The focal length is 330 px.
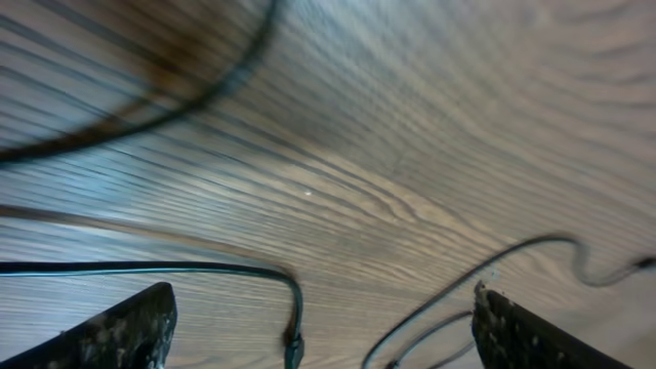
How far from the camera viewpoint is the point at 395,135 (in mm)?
146

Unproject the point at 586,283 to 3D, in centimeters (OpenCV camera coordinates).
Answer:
(30.7, 11.7, 39.3)

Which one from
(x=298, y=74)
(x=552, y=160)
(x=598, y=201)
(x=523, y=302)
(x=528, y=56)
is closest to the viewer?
(x=298, y=74)

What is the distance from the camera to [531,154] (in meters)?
0.189

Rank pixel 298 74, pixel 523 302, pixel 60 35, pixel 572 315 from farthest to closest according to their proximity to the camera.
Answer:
1. pixel 572 315
2. pixel 523 302
3. pixel 298 74
4. pixel 60 35

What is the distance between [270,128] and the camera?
0.406 ft

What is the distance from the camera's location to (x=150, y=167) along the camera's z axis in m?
0.118

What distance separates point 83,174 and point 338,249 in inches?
4.79

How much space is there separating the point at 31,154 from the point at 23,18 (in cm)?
4.1

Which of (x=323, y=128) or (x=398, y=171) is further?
(x=398, y=171)

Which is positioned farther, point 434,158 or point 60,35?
point 434,158

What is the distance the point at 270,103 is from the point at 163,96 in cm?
3.4

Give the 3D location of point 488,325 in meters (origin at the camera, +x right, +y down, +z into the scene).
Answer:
(0.042, 0.037, 0.088)

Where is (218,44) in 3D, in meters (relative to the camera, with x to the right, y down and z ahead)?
(-0.033, -0.043, 0.100)

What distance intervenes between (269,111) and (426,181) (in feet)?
0.308

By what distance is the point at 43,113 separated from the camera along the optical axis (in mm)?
96

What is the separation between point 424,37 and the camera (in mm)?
121

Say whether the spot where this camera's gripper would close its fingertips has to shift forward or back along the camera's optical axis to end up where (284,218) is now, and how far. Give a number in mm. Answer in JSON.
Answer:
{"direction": "forward", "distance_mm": 61}

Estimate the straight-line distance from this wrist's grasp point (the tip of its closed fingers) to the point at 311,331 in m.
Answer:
0.159

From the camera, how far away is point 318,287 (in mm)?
203

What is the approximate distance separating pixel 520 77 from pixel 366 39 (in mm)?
81

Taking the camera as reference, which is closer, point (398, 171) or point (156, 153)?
point (156, 153)

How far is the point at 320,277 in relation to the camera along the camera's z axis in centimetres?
19.7

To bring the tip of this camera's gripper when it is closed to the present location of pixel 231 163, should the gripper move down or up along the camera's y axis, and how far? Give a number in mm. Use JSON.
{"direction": "up", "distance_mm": 42}

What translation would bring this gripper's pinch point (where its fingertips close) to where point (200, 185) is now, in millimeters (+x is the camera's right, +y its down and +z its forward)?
(-49, -34, 34)

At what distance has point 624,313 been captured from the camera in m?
0.583

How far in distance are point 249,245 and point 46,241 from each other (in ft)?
0.253
